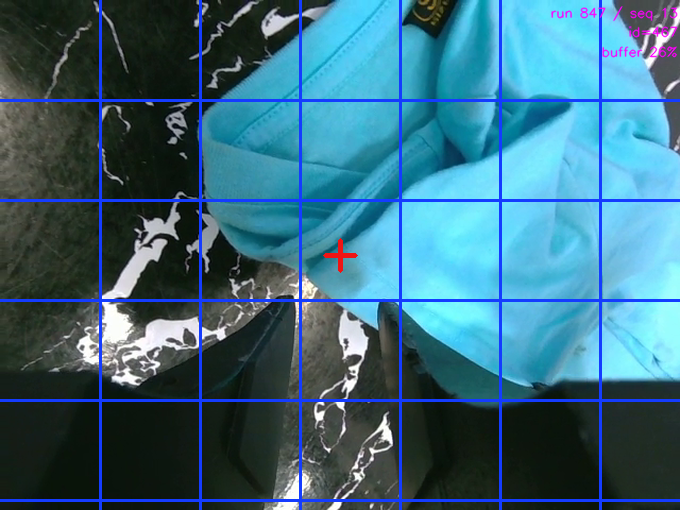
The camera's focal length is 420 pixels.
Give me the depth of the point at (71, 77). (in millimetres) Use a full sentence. The z-distance from the camera to the point at (71, 77) is 111 mm.
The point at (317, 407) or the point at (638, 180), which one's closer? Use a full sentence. Between the point at (638, 180) and the point at (317, 407), the one closer to the camera is the point at (317, 407).
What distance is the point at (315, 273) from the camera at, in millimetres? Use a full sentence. Seen from the camera, the point at (315, 273) lies at a depth of 154 mm.
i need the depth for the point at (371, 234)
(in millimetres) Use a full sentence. From the viewpoint of this photo, the point at (371, 234) is 151 mm away.
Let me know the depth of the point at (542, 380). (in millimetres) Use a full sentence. In camera coordinates, the point at (542, 380) has a depth of 244 mm.
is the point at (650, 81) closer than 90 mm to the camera No.
